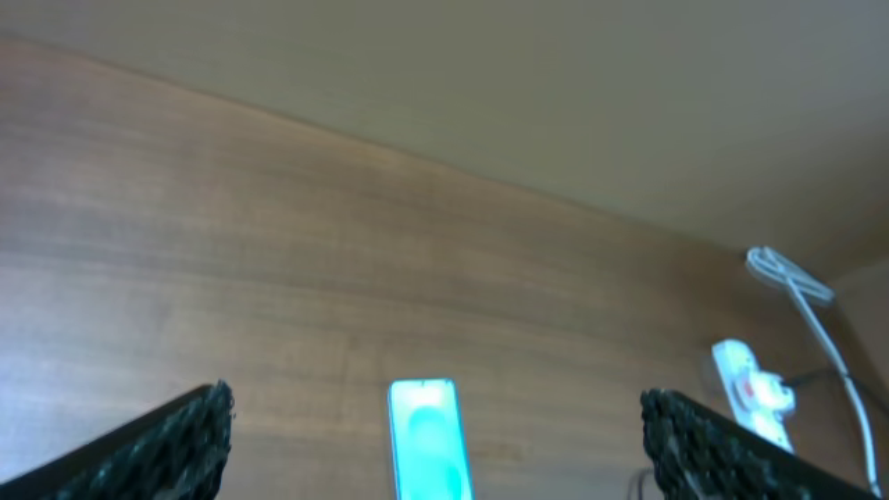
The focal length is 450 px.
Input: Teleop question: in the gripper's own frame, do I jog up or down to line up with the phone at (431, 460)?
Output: Move the gripper down.
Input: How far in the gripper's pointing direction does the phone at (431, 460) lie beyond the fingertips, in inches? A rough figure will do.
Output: About 8 in along the axis.
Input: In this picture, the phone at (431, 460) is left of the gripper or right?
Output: Pretty sure it's left.
